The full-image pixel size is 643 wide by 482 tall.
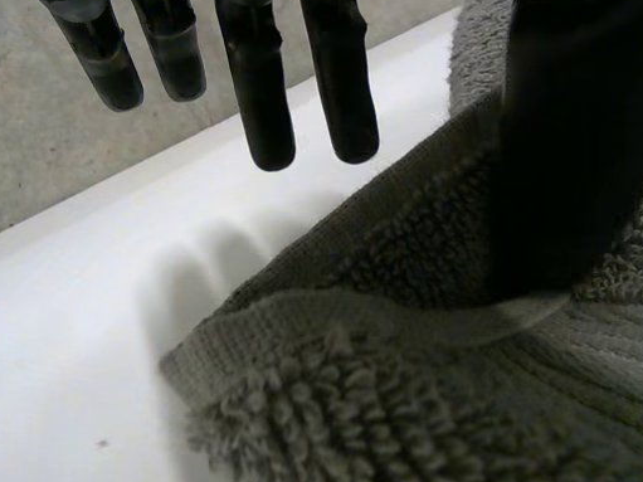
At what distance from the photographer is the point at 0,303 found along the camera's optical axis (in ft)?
1.071

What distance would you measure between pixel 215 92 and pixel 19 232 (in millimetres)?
249

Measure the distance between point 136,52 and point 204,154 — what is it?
0.491ft

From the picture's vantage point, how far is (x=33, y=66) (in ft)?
1.577

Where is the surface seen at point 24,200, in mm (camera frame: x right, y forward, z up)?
(-302, 504, 41)

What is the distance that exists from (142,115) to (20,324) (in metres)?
0.303

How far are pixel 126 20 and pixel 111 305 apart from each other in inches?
13.99

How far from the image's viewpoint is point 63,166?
1.683 feet

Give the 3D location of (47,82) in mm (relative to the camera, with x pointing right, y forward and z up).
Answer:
(-271, 489, 157)

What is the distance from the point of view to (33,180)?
0.504 metres

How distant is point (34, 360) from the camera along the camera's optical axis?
0.259 m

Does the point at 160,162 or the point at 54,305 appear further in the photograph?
the point at 160,162

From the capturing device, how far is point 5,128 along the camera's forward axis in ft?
1.585

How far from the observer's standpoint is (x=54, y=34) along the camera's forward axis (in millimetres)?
482

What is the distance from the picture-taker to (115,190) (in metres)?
0.473

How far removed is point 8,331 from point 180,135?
316 millimetres

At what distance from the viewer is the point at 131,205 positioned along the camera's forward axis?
0.408 meters

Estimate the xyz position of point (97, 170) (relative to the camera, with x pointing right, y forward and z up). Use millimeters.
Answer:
(-238, 528, 75)

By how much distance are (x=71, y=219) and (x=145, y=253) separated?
16.7 centimetres
